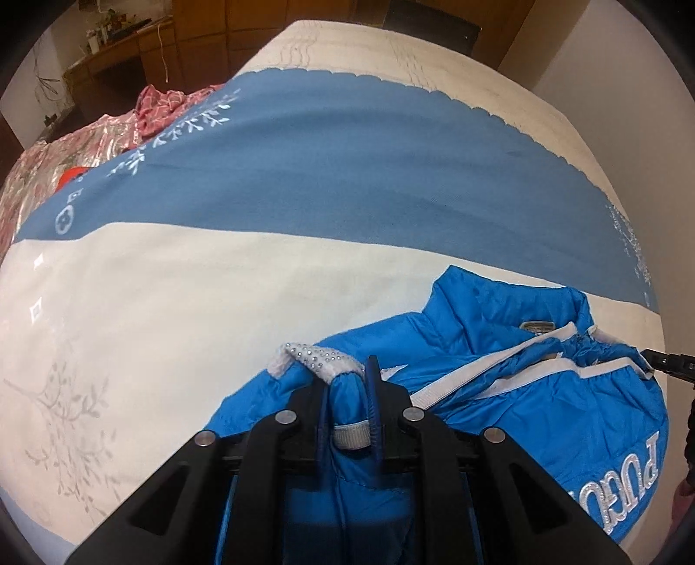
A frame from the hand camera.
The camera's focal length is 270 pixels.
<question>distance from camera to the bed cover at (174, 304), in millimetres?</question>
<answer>141 mm.</answer>
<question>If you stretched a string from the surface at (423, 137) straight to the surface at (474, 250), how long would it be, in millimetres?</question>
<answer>138 mm.</answer>
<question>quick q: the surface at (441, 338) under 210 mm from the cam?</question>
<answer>Yes.</answer>
